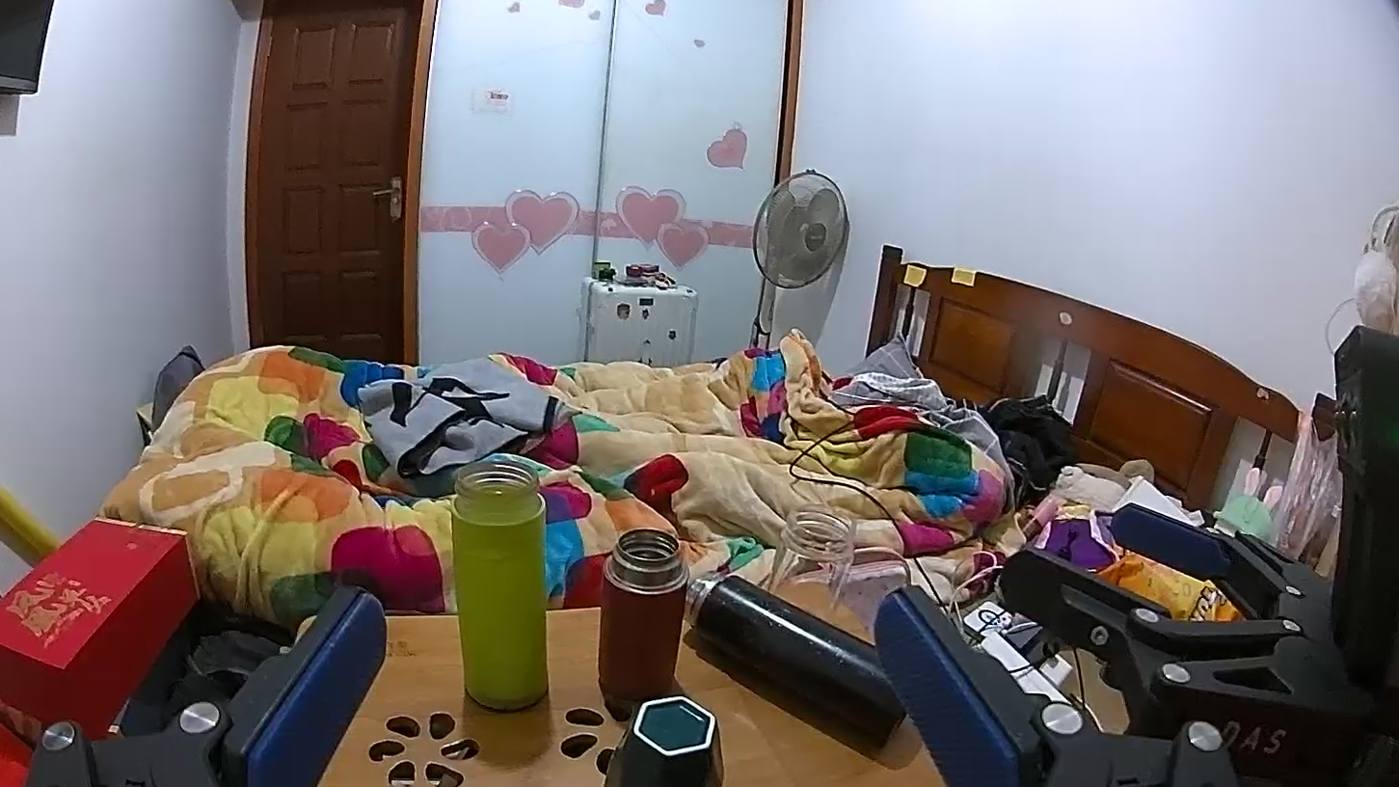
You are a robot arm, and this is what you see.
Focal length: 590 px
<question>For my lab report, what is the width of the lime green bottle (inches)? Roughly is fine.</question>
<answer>~2 inches</answer>
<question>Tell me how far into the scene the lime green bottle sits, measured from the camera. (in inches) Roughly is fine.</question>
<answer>~14 inches</answer>
